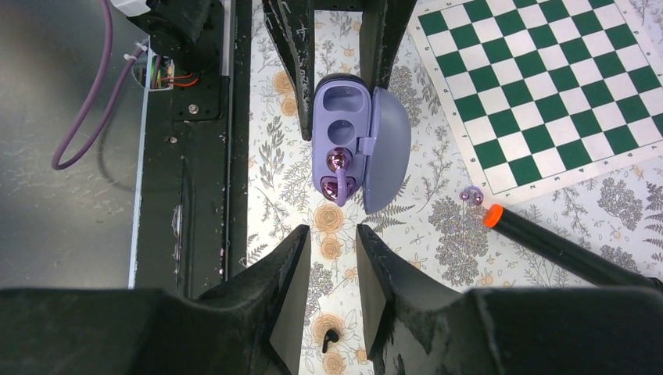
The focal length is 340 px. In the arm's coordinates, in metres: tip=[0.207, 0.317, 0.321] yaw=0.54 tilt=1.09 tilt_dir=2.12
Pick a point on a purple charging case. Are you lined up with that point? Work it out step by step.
Purple charging case: at (360, 120)
Where the gripper would land if lowered straight down: (341, 254)
Offset right in the image: about 0.012 m
Offset up in the image: about 0.052 m
Image right, in the arm's axes = (cos(yaw), sin(yaw)) = (cos(0.54), sin(0.54)) = (0.858, 0.514)
Image up, in the arm's axes = (-sin(yaw), cos(yaw)) = (-0.514, 0.858)
Move = offset right * image right + offset up * image up = 0.012 * (0.858, 0.514) + 0.052 * (-0.514, 0.858) = (-0.016, 0.051) m
New position = tip + move = (0.207, 0.317) + (-0.016, 0.051) = (0.191, 0.368) m
Distance to move = sqrt((-0.016)^2 + 0.051^2) = 0.053 m
Lined up (within 0.02 m)? 0.053 >= 0.02, so no
